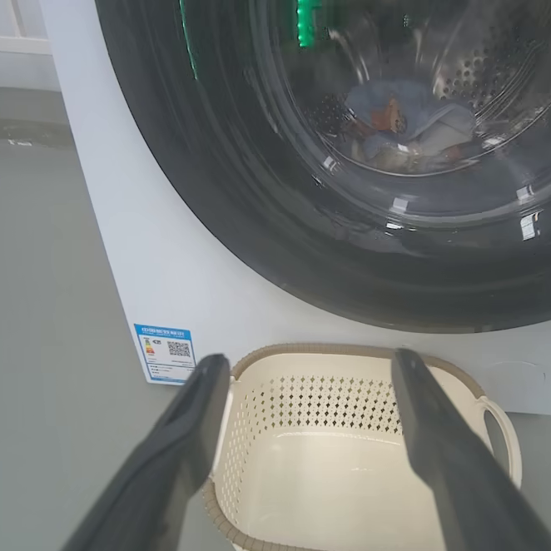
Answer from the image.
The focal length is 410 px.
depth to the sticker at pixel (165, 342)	0.48 m
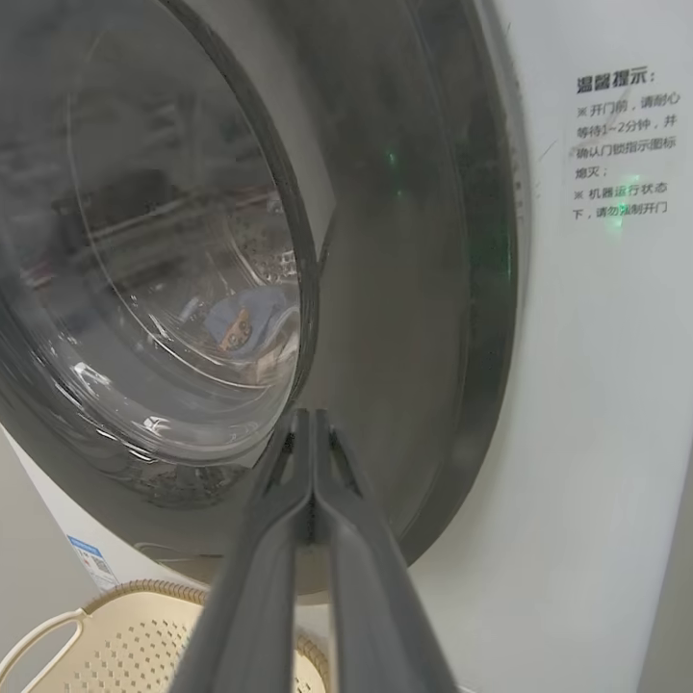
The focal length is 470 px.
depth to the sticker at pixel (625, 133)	0.14 m
